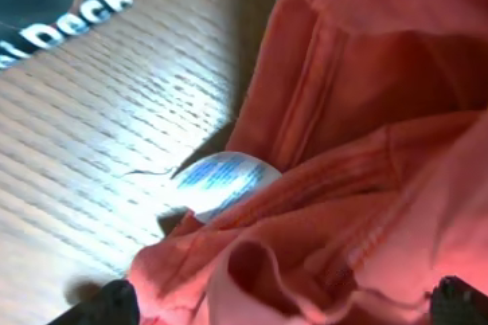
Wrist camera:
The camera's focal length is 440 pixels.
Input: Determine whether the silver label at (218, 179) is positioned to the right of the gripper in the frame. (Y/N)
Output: N
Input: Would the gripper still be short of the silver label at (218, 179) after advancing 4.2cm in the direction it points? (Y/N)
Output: Y
